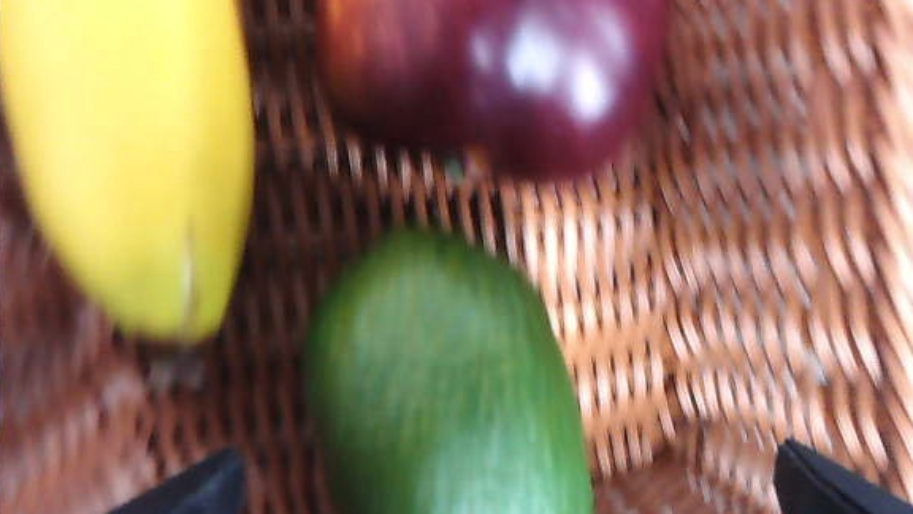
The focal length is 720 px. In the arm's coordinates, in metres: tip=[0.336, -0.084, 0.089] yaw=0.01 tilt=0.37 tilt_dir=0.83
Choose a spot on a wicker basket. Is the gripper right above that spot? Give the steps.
Wicker basket: at (755, 227)
Going straight down, the gripper lands at: (514, 458)
Gap right in the picture ≈ 0.062 m
Gap up in the picture ≈ 0.039 m
Picture right, in the arm's axes = (cos(yaw), sin(yaw)) = (cos(0.01), sin(0.01)) = (1.000, 0.010)
Picture up, in the arm's axes = (-sin(yaw), cos(yaw)) = (-0.010, 1.000)
Move = gap right × picture right + gap up × picture up = 0.062 × (1.000, 0.010) + 0.039 × (-0.010, 1.000) = (0.062, 0.040) m
Goal = tip + move = (0.336, -0.084) + (0.062, 0.040) = (0.398, -0.044) m
Distance to move = √(0.062² + 0.040²) = 0.074 m
Lined up (within 0.02 m)? 0.074 ≥ 0.02, so no
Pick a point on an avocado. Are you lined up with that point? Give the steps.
Avocado: at (446, 435)
Going straight down, the gripper lands at: (514, 458)
Gap right in the picture ≈ -0.012 m
Gap up in the picture ≈ 0.004 m
Picture right, in the arm's axes = (cos(yaw), sin(yaw)) = (cos(0.01), sin(0.01)) = (1.000, 0.010)
Picture up, in the arm's axes = (-sin(yaw), cos(yaw)) = (-0.010, 1.000)
Move = gap right × picture right + gap up × picture up = -0.012 × (1.000, 0.010) + 0.004 × (-0.010, 1.000) = (-0.012, 0.004) m
Goal = tip + move = (0.336, -0.084) + (-0.012, 0.004) = (0.324, -0.080) m
Distance to move = √((-0.012)² + 0.004²) = 0.013 m
Lined up (within 0.02 m)? 0.013 < 0.02, so yes
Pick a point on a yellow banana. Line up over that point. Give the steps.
Yellow banana: at (127, 115)
Going straight down, the gripper lands at: (514, 458)
Gap right in the picture ≈ -0.061 m
Gap up in the picture ≈ 0.059 m
Picture right, in the arm's axes = (cos(yaw), sin(yaw)) = (cos(0.01), sin(0.01)) = (1.000, 0.010)
Picture up, in the arm's axes = (-sin(yaw), cos(yaw)) = (-0.010, 1.000)
Move = gap right × picture right + gap up × picture up = -0.061 × (1.000, 0.010) + 0.059 × (-0.010, 1.000) = (-0.062, 0.058) m
Goal = tip + move = (0.336, -0.084) + (-0.062, 0.058) = (0.274, -0.026) m
Distance to move = √((-0.062)² + 0.058²) = 0.085 m
Lined up to begin with (within 0.02 m)? 0.085 ≥ 0.02, so no
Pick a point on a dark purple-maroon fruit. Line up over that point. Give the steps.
Dark purple-maroon fruit: at (511, 30)
Going straight down, the gripper lands at: (514, 458)
Gap right in the picture ≈ -0.002 m
Gap up in the picture ≈ 0.071 m
Picture right, in the arm's axes = (cos(yaw), sin(yaw)) = (cos(0.01), sin(0.01)) = (1.000, 0.010)
Picture up, in the arm's axes = (-sin(yaw), cos(yaw)) = (-0.010, 1.000)
Move = gap right × picture right + gap up × picture up = -0.002 × (1.000, 0.010) + 0.071 × (-0.010, 1.000) = (-0.003, 0.071) m
Goal = tip + move = (0.336, -0.084) + (-0.003, 0.071) = (0.333, -0.013) m
Distance to move = √((-0.003)² + 0.071²) = 0.071 m
Lined up to begin with (within 0.02 m)? 0.071 ≥ 0.02, so no
